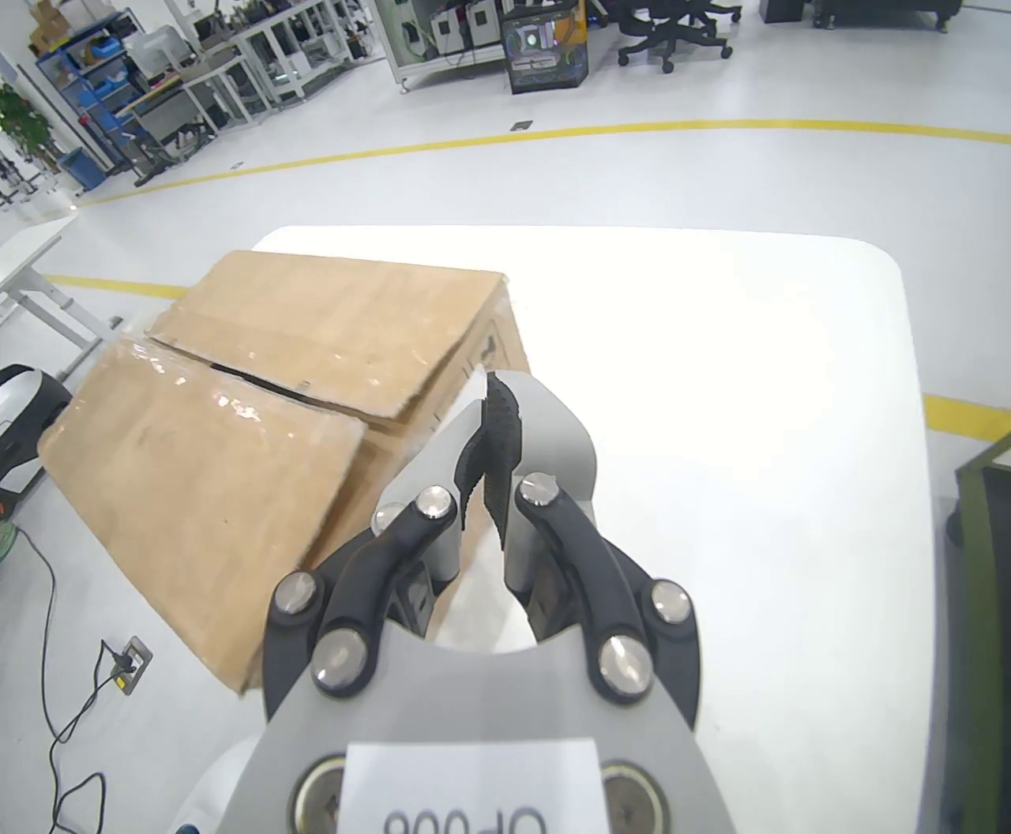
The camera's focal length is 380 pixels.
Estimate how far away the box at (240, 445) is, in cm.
21.6
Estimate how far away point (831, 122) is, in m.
1.466
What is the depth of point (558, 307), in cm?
43.4
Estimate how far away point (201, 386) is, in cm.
24.9
